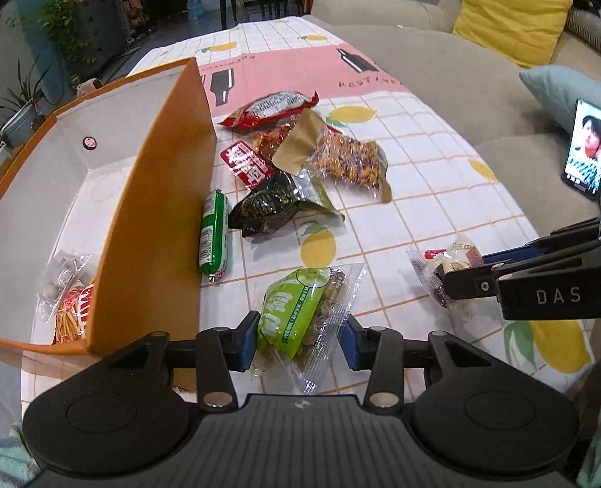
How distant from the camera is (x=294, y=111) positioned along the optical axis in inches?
12.11

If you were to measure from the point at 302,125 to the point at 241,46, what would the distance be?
518 millimetres

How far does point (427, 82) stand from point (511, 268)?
0.48 meters

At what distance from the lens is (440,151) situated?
300 millimetres

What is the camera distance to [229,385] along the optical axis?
6.6 cm

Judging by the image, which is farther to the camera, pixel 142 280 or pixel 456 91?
pixel 456 91

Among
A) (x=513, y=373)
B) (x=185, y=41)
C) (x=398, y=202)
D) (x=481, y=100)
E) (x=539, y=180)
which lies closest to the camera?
(x=513, y=373)

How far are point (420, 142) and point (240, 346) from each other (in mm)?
315

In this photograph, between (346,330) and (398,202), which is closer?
(346,330)

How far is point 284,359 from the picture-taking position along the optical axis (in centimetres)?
12.8

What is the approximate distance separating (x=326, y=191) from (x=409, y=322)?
14.3 centimetres

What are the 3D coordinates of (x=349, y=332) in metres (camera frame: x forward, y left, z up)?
(0.118, -0.021, -0.039)

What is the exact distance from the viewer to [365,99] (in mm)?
373

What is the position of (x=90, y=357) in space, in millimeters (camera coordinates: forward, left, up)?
(77, 78, -41)

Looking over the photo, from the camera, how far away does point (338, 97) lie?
37.8cm

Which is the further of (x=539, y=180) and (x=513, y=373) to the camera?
(x=539, y=180)

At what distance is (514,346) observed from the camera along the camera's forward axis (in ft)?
0.55

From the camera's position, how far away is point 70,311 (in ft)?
0.48

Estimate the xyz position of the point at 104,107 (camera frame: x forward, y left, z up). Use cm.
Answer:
(25.4, 23.9, 16.8)

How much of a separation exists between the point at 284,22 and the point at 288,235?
0.91m

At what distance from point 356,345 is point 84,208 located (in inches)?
13.92

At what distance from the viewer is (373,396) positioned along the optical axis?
0.06 metres

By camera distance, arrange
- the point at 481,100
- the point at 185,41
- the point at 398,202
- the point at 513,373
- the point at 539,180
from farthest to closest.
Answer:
the point at 185,41
the point at 481,100
the point at 539,180
the point at 398,202
the point at 513,373
